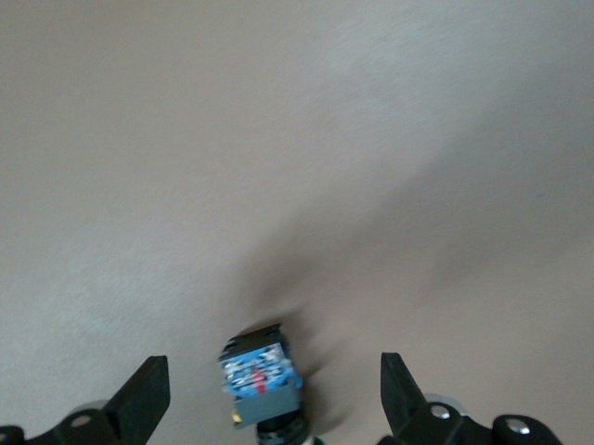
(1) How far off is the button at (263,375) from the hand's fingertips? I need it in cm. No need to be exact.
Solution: The gap is 3 centimetres.
